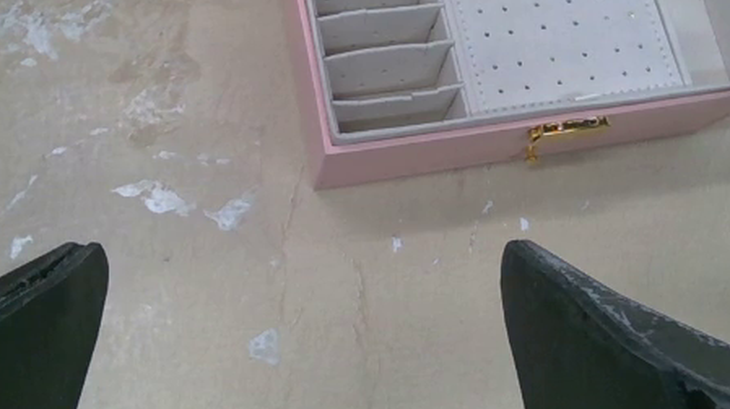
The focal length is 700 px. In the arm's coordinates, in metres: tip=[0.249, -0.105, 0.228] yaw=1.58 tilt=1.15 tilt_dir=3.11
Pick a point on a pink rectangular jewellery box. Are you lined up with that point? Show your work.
Pink rectangular jewellery box: at (530, 28)
Going straight down, the gripper lands at: (280, 320)
Error right in the image: about 0.111 m
Error up in the image: about 0.129 m
Image right, in the arm's axes = (cos(yaw), sin(yaw)) = (cos(1.58), sin(1.58)) = (-0.009, 1.000)
Image up, in the arm's axes = (-sin(yaw), cos(yaw)) = (-1.000, -0.009)
Move = error right * image right + error up * image up = 0.111 * (-0.009, 1.000) + 0.129 * (-1.000, -0.009) = (-0.130, 0.110) m
Target = tip + move = (0.249, -0.105) + (-0.130, 0.110) = (0.119, 0.005) m
Length of the move = sqrt((-0.130)^2 + 0.110^2) = 0.170 m
Lined up (within 0.02 m)? 0.170 >= 0.02, so no
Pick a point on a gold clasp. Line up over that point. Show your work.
Gold clasp: at (573, 125)
Going straight down, the gripper lands at: (280, 320)
Error right in the image: about 0.129 m
Error up in the image: about 0.083 m
Image right, in the arm's axes = (cos(yaw), sin(yaw)) = (cos(1.58), sin(1.58)) = (-0.009, 1.000)
Image up, in the arm's axes = (-sin(yaw), cos(yaw)) = (-1.000, -0.009)
Move = error right * image right + error up * image up = 0.129 * (-0.009, 1.000) + 0.083 * (-1.000, -0.009) = (-0.084, 0.128) m
Target = tip + move = (0.249, -0.105) + (-0.084, 0.128) = (0.165, 0.023) m
Length of the move = sqrt((-0.084)^2 + 0.128^2) = 0.153 m
Already lined up (within 0.02 m)? 0.153 >= 0.02, so no
